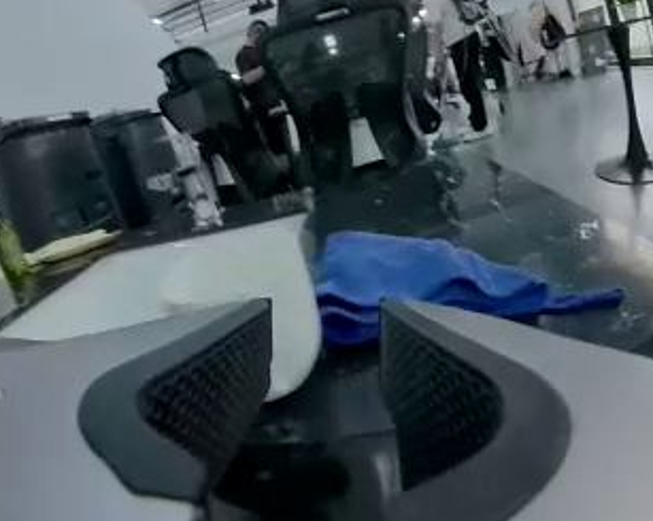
point [277, 56] range from camera (inches)	32.6
further back: point [458, 245] or point [239, 254]	point [239, 254]
nearer the camera, point [103, 186] or point [541, 149]	point [103, 186]
real distance point [458, 245] to point [541, 149] (inches)	93.7
farther from viewpoint point [568, 311] vs point [592, 237]	point [592, 237]
point [592, 237] ↔ point [277, 56] distance (inches)	36.8
